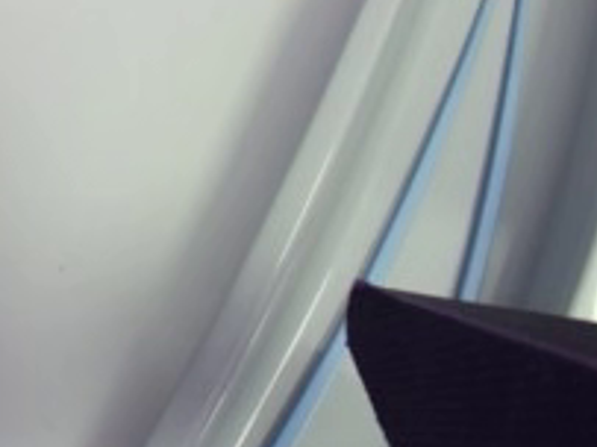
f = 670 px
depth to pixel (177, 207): 213 millimetres.
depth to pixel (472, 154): 220 millimetres.
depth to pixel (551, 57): 229 millimetres.
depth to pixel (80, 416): 196 millimetres.
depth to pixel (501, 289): 206 millimetres.
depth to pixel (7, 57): 224 millimetres.
